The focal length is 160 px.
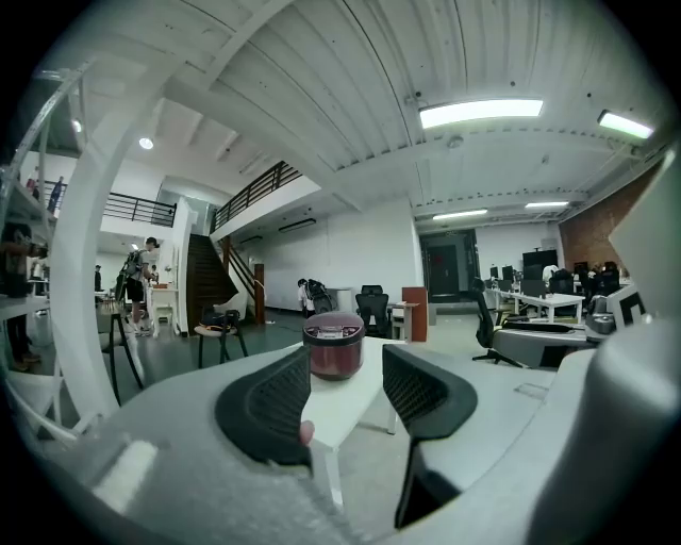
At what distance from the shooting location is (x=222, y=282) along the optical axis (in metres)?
3.595

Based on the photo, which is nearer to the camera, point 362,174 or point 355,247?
point 362,174

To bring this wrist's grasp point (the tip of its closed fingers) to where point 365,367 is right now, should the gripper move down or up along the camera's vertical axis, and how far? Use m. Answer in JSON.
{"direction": "down", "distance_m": 0.395}

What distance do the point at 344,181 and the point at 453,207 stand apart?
8.650 ft

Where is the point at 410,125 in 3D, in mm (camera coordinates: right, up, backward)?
(767, 1634, -1393)

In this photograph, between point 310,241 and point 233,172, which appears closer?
point 310,241

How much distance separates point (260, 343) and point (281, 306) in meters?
2.415

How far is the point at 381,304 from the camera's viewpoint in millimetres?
2476

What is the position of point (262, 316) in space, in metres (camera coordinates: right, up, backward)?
(-1.744, -1.064, -3.162)

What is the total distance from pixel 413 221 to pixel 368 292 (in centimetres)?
205.9

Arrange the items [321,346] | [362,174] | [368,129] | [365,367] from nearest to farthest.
[321,346] → [365,367] → [368,129] → [362,174]

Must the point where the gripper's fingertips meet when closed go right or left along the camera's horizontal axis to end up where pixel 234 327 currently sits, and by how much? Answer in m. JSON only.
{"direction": "left", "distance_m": 0.983}

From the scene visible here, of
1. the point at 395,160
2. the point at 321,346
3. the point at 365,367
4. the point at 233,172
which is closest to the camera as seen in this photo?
the point at 321,346

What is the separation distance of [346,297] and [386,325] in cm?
97.7

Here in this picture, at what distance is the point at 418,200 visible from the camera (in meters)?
3.241

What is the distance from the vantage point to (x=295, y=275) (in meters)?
4.264

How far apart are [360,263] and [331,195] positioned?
1523mm

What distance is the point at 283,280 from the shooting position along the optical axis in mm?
4468

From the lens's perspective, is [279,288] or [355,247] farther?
[279,288]

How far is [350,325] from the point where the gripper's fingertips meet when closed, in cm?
51.5

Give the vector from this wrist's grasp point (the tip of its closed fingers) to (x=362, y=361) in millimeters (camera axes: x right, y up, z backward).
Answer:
(67, -314, -461)

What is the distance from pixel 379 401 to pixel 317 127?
92.06 inches

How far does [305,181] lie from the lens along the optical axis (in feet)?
8.416

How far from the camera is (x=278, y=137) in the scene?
1367 mm

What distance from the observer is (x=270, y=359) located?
7.3 cm

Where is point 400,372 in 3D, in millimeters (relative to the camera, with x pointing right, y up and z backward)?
(31, -56, -74)

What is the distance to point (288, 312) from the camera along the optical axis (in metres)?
4.390
